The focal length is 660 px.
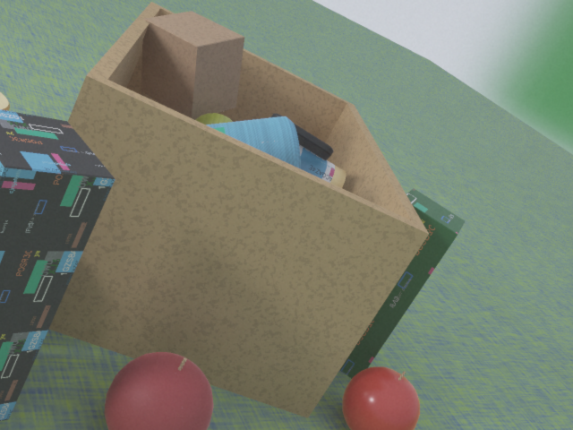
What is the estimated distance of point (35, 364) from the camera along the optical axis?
1.730 ft

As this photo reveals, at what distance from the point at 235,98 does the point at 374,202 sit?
226mm

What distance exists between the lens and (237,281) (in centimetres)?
56.2

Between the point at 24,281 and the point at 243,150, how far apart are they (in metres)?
0.189

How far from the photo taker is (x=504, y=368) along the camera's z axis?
3.126ft

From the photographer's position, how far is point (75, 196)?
1.272ft

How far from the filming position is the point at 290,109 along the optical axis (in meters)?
0.899

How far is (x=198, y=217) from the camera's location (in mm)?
534

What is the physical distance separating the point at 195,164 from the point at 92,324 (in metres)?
0.174

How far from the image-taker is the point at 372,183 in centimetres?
68.9

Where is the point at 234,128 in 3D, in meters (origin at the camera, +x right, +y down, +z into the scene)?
(-0.049, -0.081, 0.615)

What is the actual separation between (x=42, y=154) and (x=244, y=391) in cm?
32.3

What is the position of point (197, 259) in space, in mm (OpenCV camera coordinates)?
(-74, 37, 550)

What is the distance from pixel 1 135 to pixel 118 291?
0.214 m

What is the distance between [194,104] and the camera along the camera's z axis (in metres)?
0.728

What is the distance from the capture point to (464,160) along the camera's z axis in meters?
2.355

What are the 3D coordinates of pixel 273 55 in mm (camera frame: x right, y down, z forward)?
(-45, -560, 2303)
